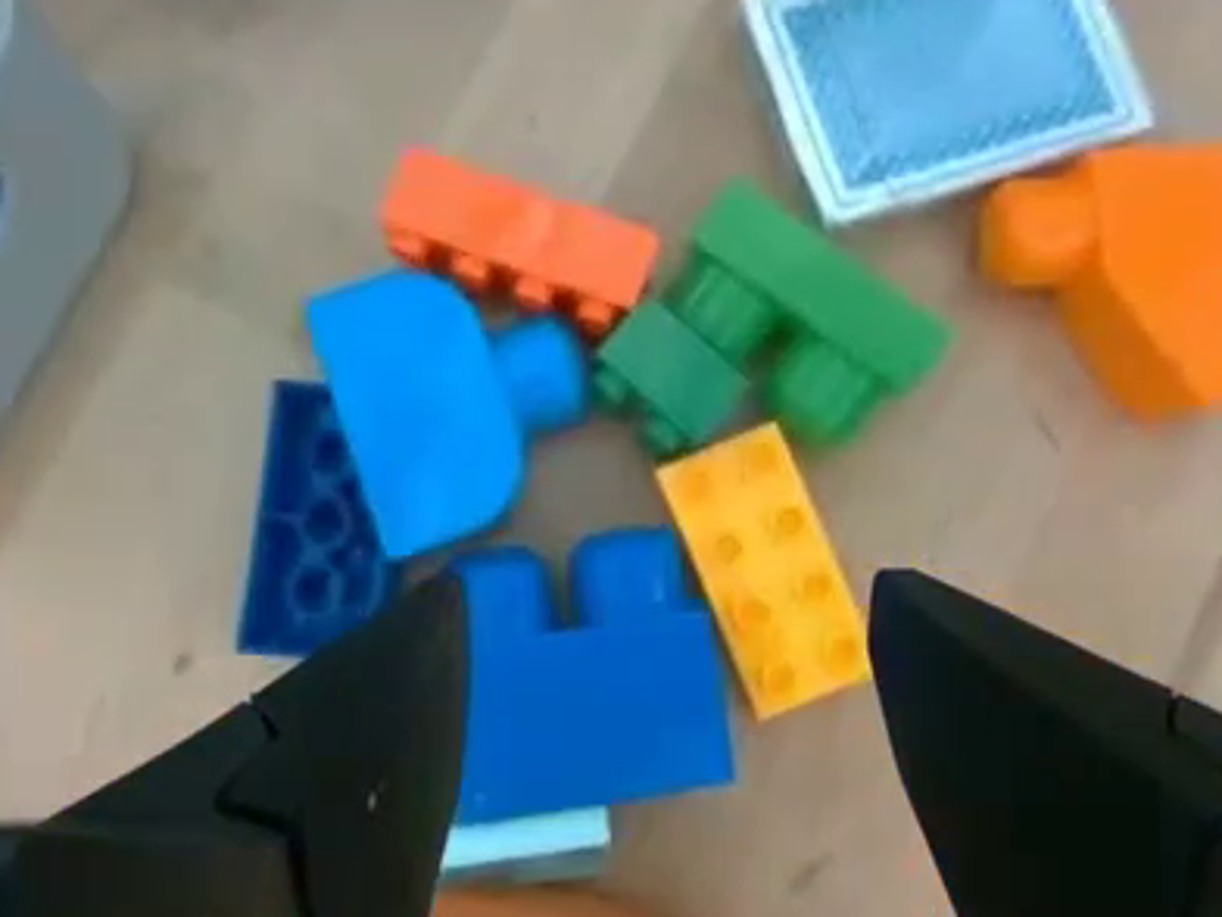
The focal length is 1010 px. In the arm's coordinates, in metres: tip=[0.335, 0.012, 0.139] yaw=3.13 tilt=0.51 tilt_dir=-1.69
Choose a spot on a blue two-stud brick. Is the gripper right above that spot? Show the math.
Blue two-stud brick: pixel (568, 675)
Going straight down, the gripper lands at: (584, 597)
Gap right in the picture ~ -0.004 m
Gap up in the picture ~ -0.016 m
Picture right, in the arm's axes = (cos(yaw), sin(yaw)) = (cos(3.13), sin(3.13)) = (-1.000, 0.012)
Picture up, in the arm's axes = (-sin(yaw), cos(yaw)) = (-0.012, -1.000)
Move = gap right * picture right + gap up * picture up = -0.004 * (-1.000, 0.012) + (-0.016) * (-0.012, -1.000) = (0.004, 0.016) m
New position = tip + move = (0.335, 0.012) + (0.004, 0.016) = (0.339, 0.028) m
Distance to move = sqrt(0.004**2 + 0.016**2) = 0.016 m
Lined up (within 0.02 m)? 0.016 < 0.02, so yes
